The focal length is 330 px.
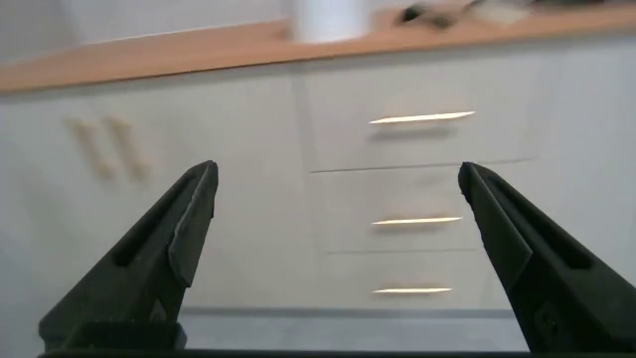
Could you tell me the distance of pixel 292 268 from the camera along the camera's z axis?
2.775ft

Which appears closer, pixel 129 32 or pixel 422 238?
pixel 422 238

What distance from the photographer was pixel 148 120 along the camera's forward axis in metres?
0.633

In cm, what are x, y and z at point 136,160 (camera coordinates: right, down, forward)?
(-38.1, -3.3, 69.0)

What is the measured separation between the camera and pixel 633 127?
1.876 feet

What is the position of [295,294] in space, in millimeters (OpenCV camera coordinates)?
(-57, 332, 912)

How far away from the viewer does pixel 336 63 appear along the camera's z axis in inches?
21.40

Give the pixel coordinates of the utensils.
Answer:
(447, 13)

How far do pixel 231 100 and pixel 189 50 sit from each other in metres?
0.124

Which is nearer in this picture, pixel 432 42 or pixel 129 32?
pixel 432 42

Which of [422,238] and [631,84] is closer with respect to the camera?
[631,84]

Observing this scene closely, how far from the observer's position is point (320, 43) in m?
0.522

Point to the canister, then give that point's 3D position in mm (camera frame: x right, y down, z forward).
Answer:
[330,18], at (22, -246, 506)

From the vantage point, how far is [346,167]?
65.9cm

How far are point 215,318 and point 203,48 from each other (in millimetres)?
826

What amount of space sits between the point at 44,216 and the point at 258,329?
2.135ft

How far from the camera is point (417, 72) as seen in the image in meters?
0.542

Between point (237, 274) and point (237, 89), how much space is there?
1.717 ft

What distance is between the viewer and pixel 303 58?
1.754 feet
